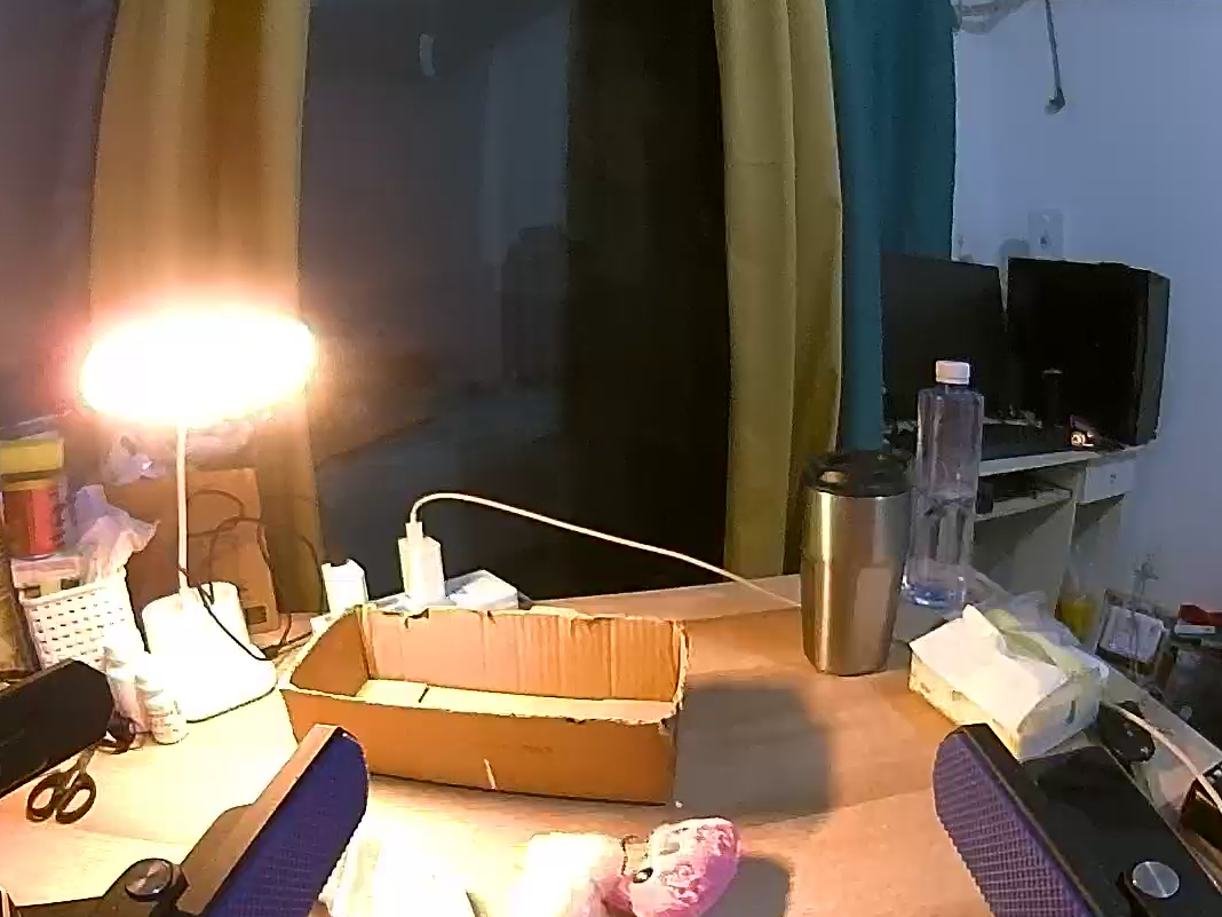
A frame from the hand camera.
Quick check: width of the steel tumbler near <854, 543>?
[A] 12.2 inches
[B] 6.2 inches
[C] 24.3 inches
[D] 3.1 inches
D

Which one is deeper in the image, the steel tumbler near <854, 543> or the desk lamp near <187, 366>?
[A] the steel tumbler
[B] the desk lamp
A

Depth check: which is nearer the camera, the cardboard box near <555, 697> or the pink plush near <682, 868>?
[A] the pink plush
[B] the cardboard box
A

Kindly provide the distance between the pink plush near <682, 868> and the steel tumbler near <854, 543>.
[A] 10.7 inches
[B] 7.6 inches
A

